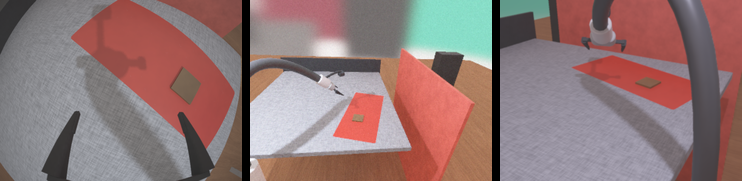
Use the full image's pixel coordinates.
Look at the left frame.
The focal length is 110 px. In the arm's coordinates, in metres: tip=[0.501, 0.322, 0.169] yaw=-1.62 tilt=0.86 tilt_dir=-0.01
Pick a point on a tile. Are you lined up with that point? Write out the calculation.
Tile: at (186, 86)
Going straight down, the gripper lands at: (128, 108)
Error right in the image ~ 0.146 m
Error up in the image ~ 0.055 m
Image right, in the arm's axes = (cos(yaw), sin(yaw)) = (cos(-1.62), sin(-1.62)) = (-0.049, -0.999)
Image up, in the arm's axes = (-sin(yaw), cos(yaw)) = (0.999, -0.049)
Move = error right * image right + error up * image up = 0.146 * (-0.049, -0.999) + 0.055 * (0.999, -0.049) = (0.048, -0.149) m
Target = tip + move = (0.501, 0.322) + (0.048, -0.149) = (0.549, 0.173) m
Length of the move = sqrt(0.048**2 + (-0.149)**2) = 0.157 m
Lined up (within 0.02 m)? 0.157 >= 0.02, so no
